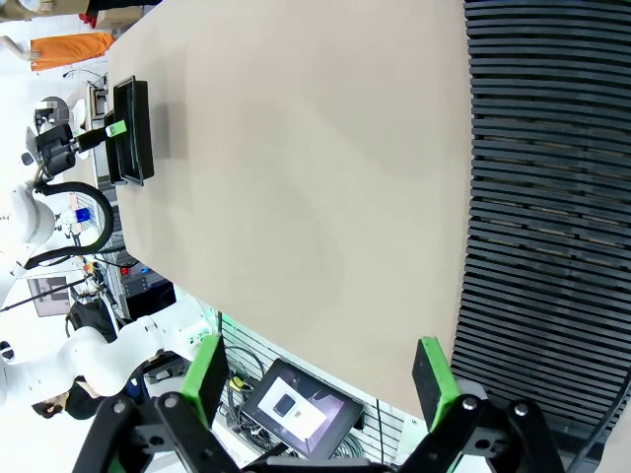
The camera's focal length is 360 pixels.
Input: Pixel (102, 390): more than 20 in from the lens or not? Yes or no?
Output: yes
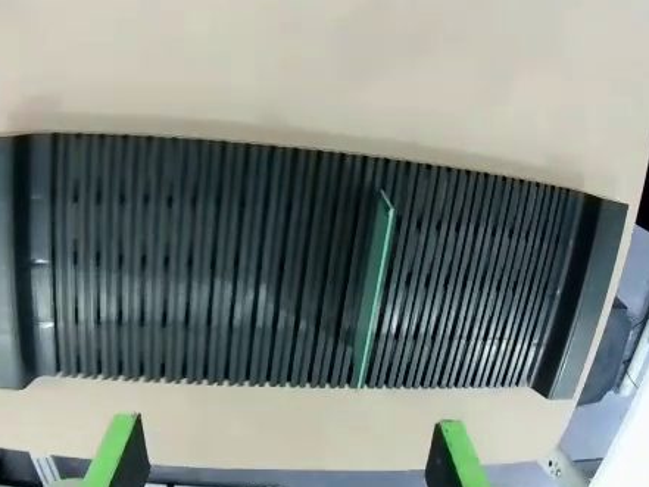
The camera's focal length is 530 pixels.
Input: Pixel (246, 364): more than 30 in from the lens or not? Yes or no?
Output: no
